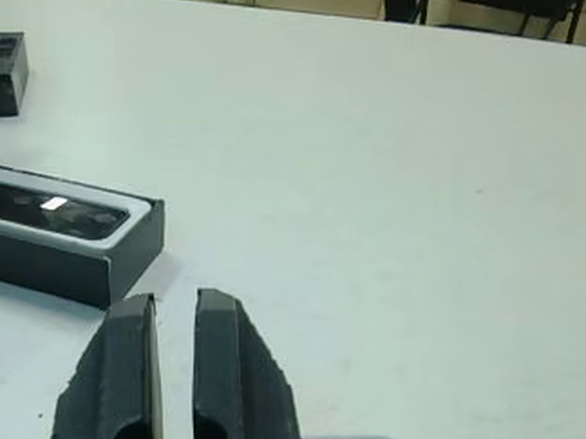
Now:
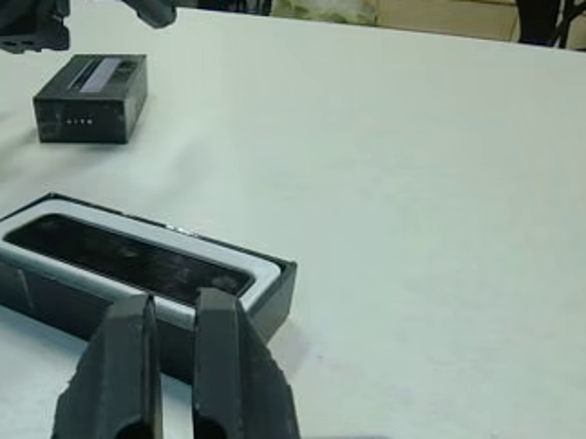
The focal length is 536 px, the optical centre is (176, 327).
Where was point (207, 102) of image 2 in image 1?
[89, 75]
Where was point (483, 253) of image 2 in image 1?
[323, 192]
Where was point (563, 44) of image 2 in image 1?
[423, 20]
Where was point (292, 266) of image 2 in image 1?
[160, 203]
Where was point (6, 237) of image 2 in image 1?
out of view
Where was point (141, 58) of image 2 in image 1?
[20, 35]
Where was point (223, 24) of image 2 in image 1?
[103, 2]
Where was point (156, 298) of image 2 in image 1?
[47, 233]
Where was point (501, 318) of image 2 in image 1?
[333, 239]
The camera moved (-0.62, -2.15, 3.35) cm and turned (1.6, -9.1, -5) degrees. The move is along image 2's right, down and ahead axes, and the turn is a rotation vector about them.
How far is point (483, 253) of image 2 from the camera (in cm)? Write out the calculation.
Same point in image 1: (323, 192)
Lens distortion: small
Without the rotation = (323, 192) rotated by (-1.6, 9.1, 5) degrees = (430, 218)
Shift in x = 430 − 483 = -53 px
Pixels from centre = 430 − 176 = 254 px
Depth = (focal length × move right − pixels from centre × move ahead) / shift = (536 × (-0.62) − 254 × 3.35) / (-53) = (-332.32 − 850.9) / (-53) = -1183.22 / (-53) = 22.3 cm
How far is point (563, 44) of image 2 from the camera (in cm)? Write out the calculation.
Same point in image 1: (423, 20)
Lens distortion: small
Without the rotation = (423, 20) rotated by (-1.6, 9.1, 5) degrees = (559, 39)
Shift in y = 39 − 44 = -5 px, too small to triangulate
Estimated depth ≈ 185.4 cm
